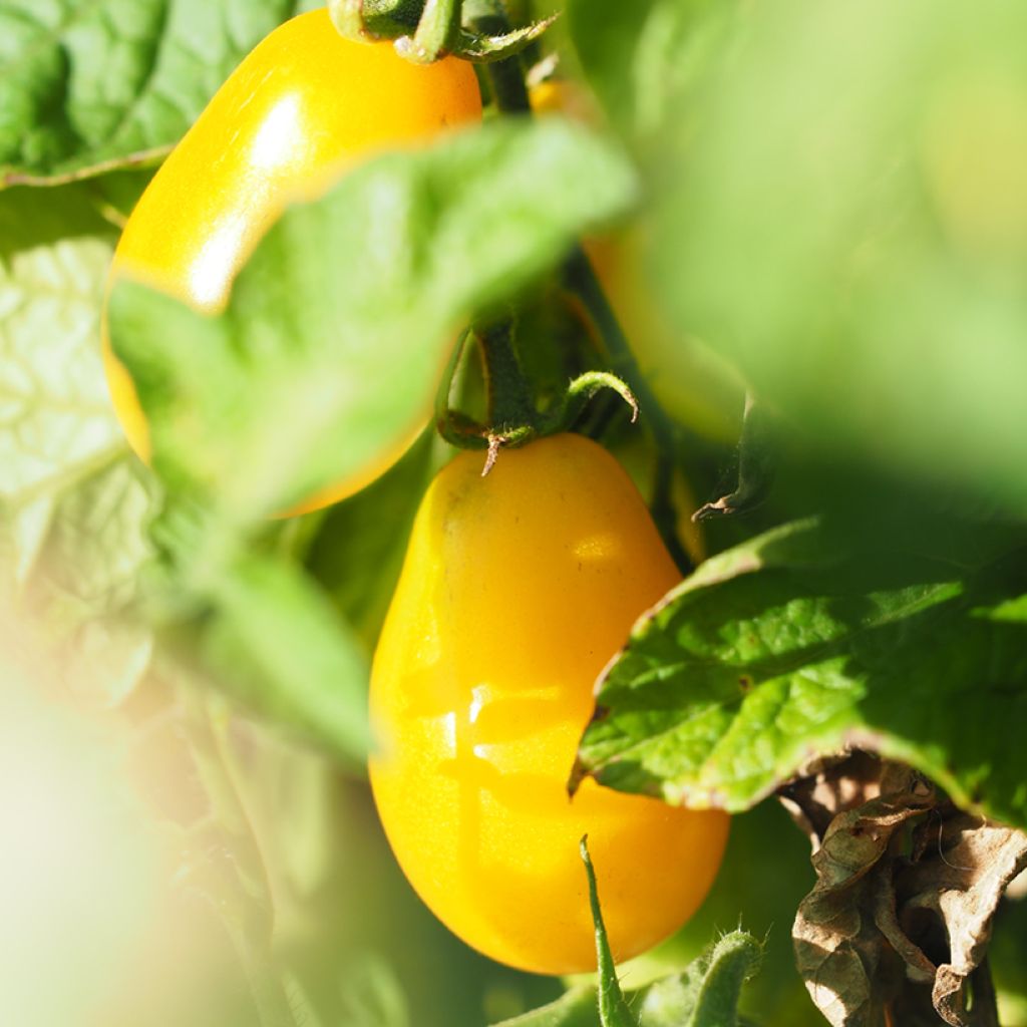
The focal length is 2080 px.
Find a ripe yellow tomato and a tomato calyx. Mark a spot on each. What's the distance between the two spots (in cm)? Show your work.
Ripe yellow tomato: at (527, 710), depth: about 20.7 cm
Tomato calyx: at (514, 397), depth: about 21.8 cm
Difference in the image plane: about 3.2 cm
Depth difference = 21.8 - 20.7 = 1.1 cm
Total distance = sqrt(difference in the image plane^2 + depth difference^2) = sqrt(3.2^2 + 1.1^2) = 3.4 cm
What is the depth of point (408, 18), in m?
0.199
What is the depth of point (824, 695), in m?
0.195
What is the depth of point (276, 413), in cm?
15.3
